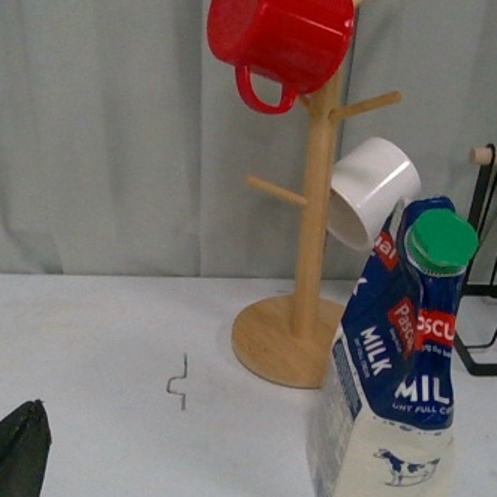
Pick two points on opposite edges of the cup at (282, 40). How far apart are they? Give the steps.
Actual size: about 8.9 cm
Edge pixels: (209, 14), (340, 61)
Size in pixels = sqrt((340 - 209)^2 + (61 - 14)^2) = 139 px
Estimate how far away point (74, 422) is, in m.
0.454
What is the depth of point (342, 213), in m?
0.476
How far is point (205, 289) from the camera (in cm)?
62.1
